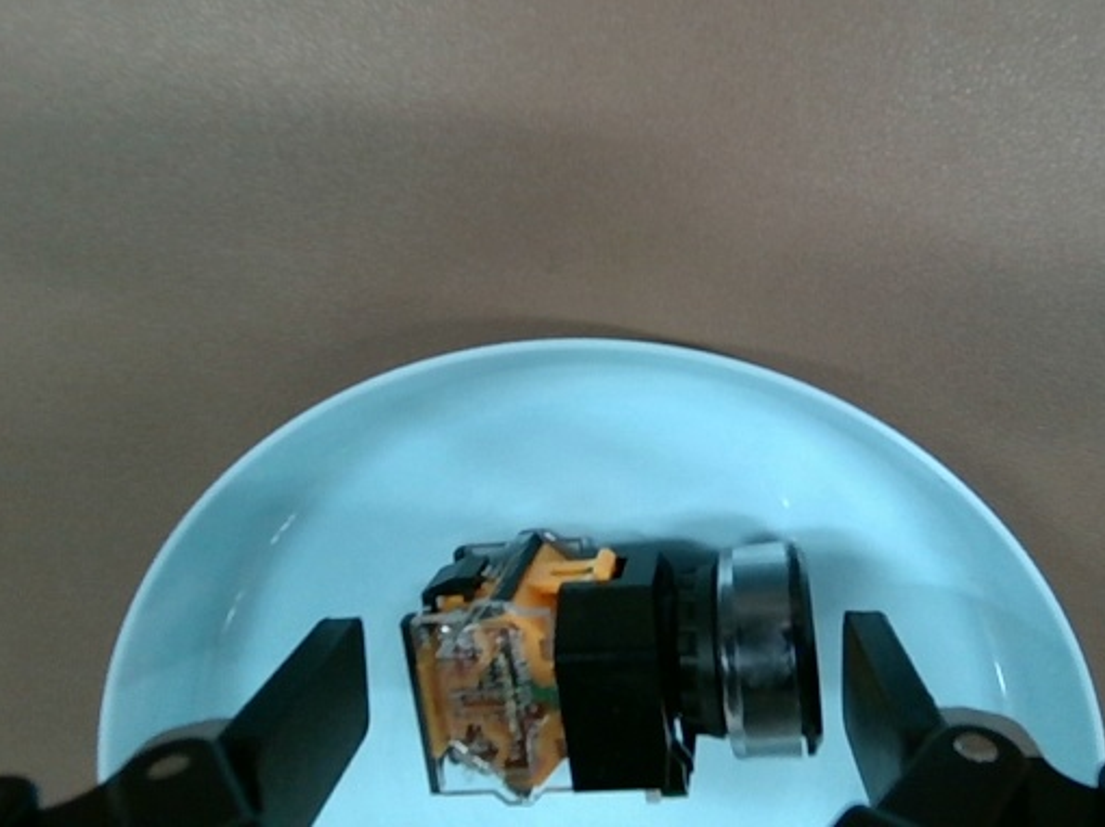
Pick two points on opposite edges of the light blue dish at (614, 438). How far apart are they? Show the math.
Physical size ≈ 16.0 cm
Opposite edges: (144, 583), (1045, 583)
Size in pixels = 1045 - 144 = 901 px
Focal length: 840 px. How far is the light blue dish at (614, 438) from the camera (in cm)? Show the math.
Depth = focal length × physical size / size in pixels = 840 × 16.0 / 901 = 14.9 cm
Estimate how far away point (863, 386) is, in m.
0.156
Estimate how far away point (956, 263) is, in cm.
15.1
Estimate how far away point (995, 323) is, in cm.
15.2
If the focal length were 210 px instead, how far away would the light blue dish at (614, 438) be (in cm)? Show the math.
Depth = focal length × physical size / size in pixels = 210 × 16.0 / 901 = 3.7 cm
